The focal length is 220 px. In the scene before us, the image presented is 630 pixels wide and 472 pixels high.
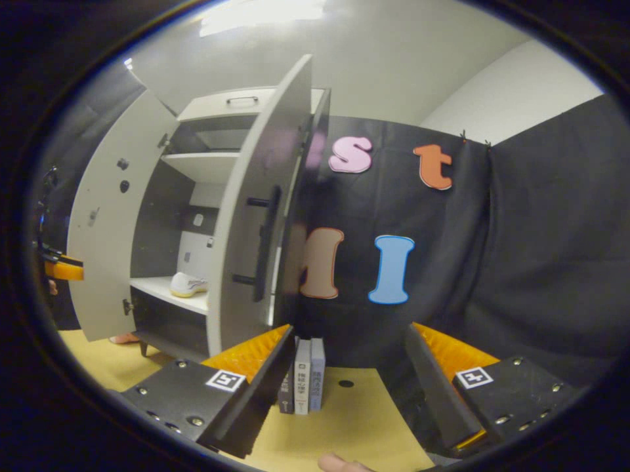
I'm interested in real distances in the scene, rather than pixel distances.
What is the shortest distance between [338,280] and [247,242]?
613 millimetres

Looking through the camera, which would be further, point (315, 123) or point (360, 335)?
point (360, 335)

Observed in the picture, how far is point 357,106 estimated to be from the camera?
5.951ft

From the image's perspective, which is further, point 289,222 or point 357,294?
point 357,294

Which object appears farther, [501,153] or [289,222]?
[501,153]

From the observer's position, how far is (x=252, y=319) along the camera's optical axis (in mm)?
309

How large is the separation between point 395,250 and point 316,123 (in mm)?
609

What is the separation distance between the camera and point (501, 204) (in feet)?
2.189

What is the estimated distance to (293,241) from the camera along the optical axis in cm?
50.2

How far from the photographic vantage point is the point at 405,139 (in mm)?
874

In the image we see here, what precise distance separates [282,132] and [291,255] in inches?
12.21

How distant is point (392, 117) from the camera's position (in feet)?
6.192

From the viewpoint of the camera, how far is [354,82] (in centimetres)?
144.7

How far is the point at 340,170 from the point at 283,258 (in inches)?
23.71

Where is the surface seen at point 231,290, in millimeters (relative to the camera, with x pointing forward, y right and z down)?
(224, -99, 70)

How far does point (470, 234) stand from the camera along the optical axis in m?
0.728

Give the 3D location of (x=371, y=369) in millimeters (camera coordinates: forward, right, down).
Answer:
(739, 222, 677)
